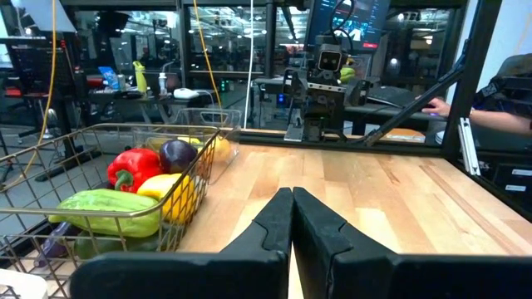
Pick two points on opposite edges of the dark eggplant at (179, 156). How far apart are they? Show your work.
Actual size: about 5.5 cm
Edge pixels: (160, 156), (195, 156)
Size in the image = 195 - 160 = 35 px
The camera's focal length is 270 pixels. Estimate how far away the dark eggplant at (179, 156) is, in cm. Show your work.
Depth = focal length * actual size / size in the image = 270 * 5.5 / 35 = 42.4 cm
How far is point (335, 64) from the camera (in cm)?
57.5
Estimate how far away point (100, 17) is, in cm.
321.3
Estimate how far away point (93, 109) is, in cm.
331.7
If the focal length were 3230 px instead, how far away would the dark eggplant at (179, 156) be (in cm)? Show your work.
Depth = focal length * actual size / size in the image = 3230 * 5.5 / 35 = 507.6 cm
